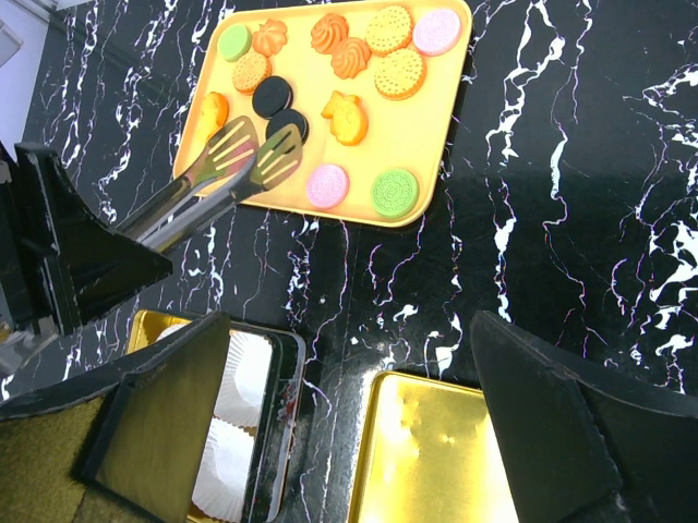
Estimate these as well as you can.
camera depth of point <40, 298>: 22 centimeters.
farther from camera (point <195, 495> vs point <584, 445>): Point <195, 495>.
nearest pick (point <255, 350>, point <204, 217>): Point <204, 217>.
point <325, 146>/point <462, 324> farther from lens: Point <325, 146>.
point <325, 146> distance from point <462, 324>: 22 centimeters.
point-to-point distance point <255, 350>–point <584, 445>: 34 centimeters.
